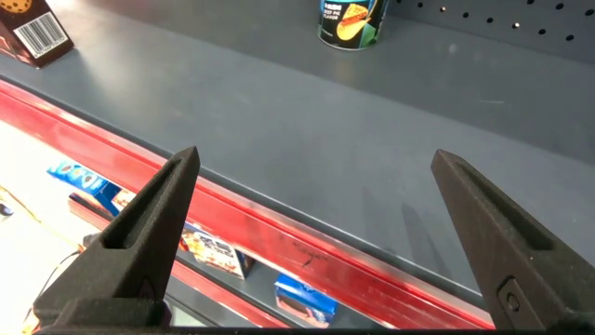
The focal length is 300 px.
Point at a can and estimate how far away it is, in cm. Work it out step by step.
Location: (350, 22)
Opposite edges: (319, 25), (380, 25)
Size in pixels = 380 - 319 = 61 px
True size ≈ 6.1 cm
Depth = focal length · true size / size in pixels = 300 · 6.1 / 61 = 30.0 cm
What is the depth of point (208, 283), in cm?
51.7
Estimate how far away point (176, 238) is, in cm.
9.7
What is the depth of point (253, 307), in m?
0.497
